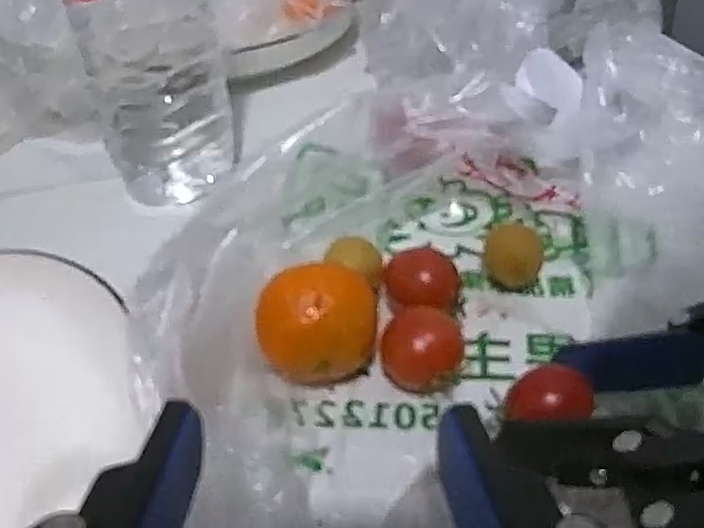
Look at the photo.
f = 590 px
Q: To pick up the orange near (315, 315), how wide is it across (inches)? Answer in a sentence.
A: The real width of the orange near (315, 315) is roughly 1.5 in.
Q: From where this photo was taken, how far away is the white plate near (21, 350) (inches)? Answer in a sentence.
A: In this image, the depth of the white plate near (21, 350) is roughly 8.3 in.
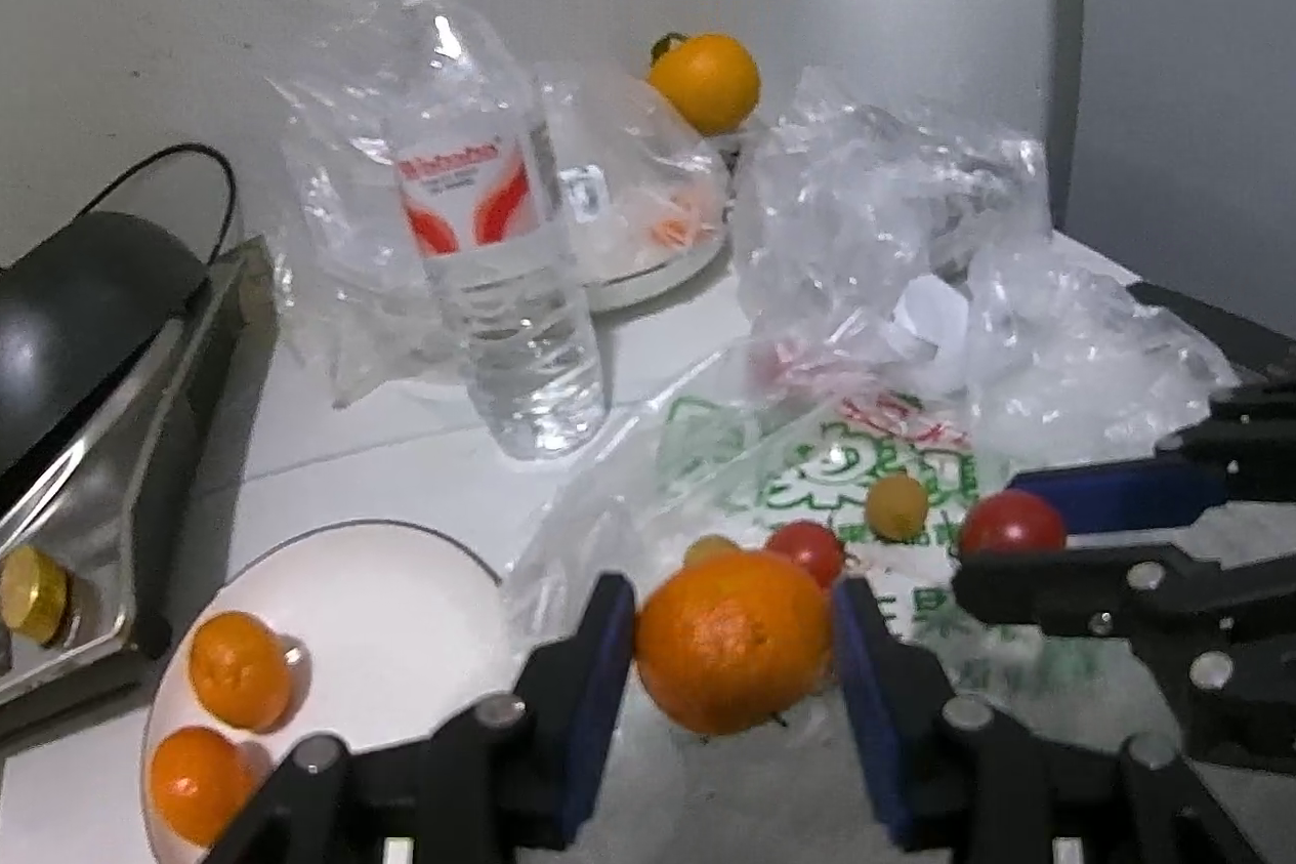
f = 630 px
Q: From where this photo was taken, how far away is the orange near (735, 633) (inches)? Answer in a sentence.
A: In this image, the depth of the orange near (735, 633) is roughly 4.3 in.
